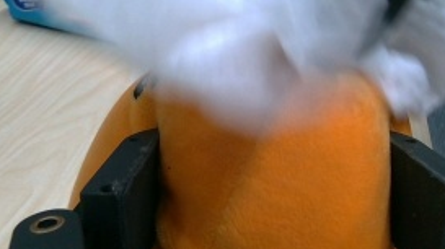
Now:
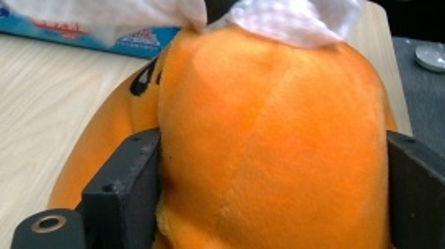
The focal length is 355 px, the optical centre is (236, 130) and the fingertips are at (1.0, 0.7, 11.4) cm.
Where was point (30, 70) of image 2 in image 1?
[60, 62]
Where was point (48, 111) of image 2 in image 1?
[77, 102]
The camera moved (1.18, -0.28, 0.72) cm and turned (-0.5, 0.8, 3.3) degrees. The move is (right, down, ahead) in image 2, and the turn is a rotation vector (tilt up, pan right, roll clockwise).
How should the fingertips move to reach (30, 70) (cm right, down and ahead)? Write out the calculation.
Same point in image 1: (60, 62)
Lens distortion: small
Without the rotation = (60, 62) rotated by (0.5, -0.8, -3.3) degrees = (50, 69)
Disparity in x = 50 − 30 = 20 px
Pixels from centre = 50 − 236 = -186 px
Depth = (focal length × move right − pixels from centre × move ahead) ÷ disparity = (355 × 1.18 − (-186) × 0.72) ÷ 20 = (418.9 − (-133.92)) ÷ 20 = 552.82 ÷ 20 = 27.6 cm
Right of the camera ≈ -16.2 cm
Down from the camera ≈ -4.7 cm
Offset = (right, down, depth) − fingertips = (-16.2, -4.7, 27.6) − (1.0, 0.7, 11.4) = (-17.2, -5.4, 16.2) cm
Would closing now pinch that exact spot? no
